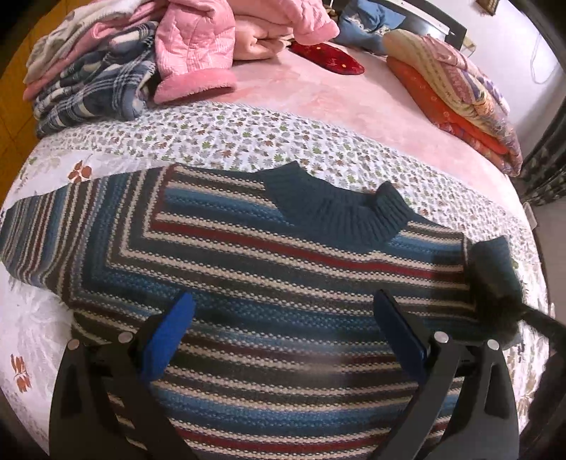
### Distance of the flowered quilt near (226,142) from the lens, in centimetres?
Its depth is about 27.6 centimetres.

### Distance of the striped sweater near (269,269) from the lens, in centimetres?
Its depth is about 20.1 centimetres.

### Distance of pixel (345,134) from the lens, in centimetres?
Its depth is about 33.5 centimetres.

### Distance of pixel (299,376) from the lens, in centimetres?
Its depth is about 15.7 centimetres.

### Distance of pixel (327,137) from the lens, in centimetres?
Its depth is about 31.9 centimetres.

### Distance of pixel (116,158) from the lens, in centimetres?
Its depth is about 23.8 centimetres.

